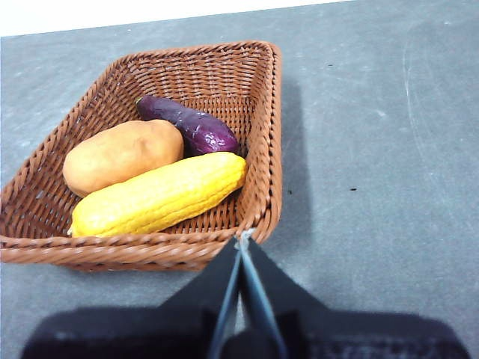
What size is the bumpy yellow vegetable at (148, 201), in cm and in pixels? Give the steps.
Real size ≈ 12.9 cm
Edges: (71, 231), (245, 166)
Size in pixels = √((245 - 71)² + (231 - 166)²) = 186 px
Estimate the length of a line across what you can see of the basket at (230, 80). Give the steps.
Real size ≈ 19.5 cm
Edges: (30, 157), (280, 155)
Size in pixels = √((280 - 30)² + (157 - 155)²) = 250 px
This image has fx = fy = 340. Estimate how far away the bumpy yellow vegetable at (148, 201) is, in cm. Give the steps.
Distance = focal length × real size / size in pixels = 340 × 12.9 / 186 = 23.6 cm
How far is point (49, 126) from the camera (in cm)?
42.3
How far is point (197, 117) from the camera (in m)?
0.294
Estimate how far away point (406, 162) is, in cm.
29.8
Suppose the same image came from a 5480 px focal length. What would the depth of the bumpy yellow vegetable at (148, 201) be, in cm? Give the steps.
Distance = focal length × real size / size in pixels = 5480 × 12.9 / 186 = 380.1 cm
